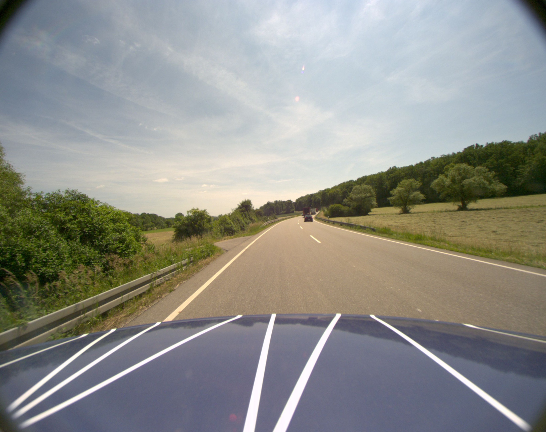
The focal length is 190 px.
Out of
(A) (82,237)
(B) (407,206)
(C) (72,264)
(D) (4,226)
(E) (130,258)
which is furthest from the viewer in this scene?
(B) (407,206)

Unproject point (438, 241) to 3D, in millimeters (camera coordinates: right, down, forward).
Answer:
(7682, 1072, 8964)

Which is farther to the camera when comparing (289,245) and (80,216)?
(289,245)

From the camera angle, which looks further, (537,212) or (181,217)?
(537,212)

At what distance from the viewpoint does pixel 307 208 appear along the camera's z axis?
73.1m

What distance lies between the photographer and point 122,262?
762 centimetres

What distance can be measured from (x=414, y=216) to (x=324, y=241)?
5285cm

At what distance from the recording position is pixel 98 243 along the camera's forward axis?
704 centimetres

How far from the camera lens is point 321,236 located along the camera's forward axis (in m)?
14.2

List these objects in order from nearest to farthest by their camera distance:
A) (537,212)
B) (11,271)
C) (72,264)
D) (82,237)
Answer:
(11,271), (72,264), (82,237), (537,212)

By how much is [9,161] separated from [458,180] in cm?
8655

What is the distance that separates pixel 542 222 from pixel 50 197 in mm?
43139

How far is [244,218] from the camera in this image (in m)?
33.7

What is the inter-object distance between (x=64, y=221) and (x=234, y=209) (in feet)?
83.7

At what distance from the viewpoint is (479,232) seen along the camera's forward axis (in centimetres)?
2023

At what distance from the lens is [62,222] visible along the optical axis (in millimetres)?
6374

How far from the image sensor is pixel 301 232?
59.7 ft

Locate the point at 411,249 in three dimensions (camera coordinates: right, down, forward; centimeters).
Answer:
(618, 138, 862)

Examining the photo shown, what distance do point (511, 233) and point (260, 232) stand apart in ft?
77.5

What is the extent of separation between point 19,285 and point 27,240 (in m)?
1.26

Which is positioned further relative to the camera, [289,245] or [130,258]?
[289,245]

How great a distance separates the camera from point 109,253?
24.1 feet

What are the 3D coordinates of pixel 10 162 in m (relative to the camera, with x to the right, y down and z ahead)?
(-24.18, -5.05, 17.56)
